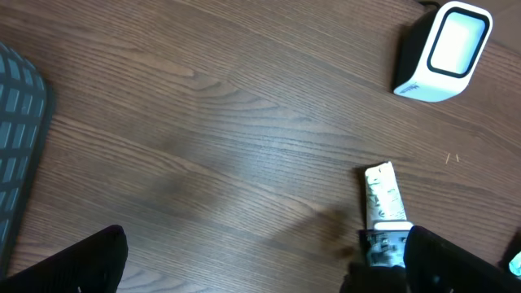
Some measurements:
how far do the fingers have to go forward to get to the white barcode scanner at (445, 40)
318 millimetres.

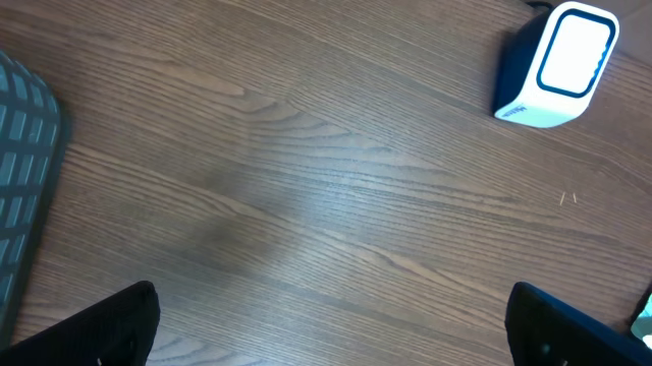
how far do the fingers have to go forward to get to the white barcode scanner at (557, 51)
316 millimetres.

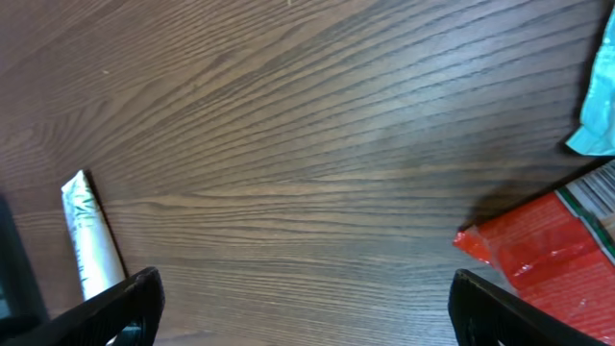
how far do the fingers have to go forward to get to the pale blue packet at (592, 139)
86 millimetres.

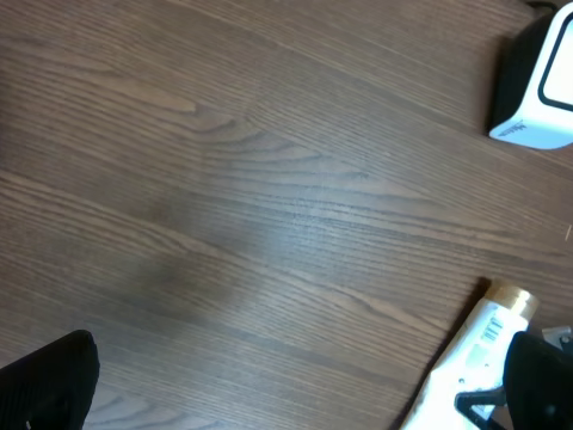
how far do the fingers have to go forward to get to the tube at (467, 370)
212 millimetres.

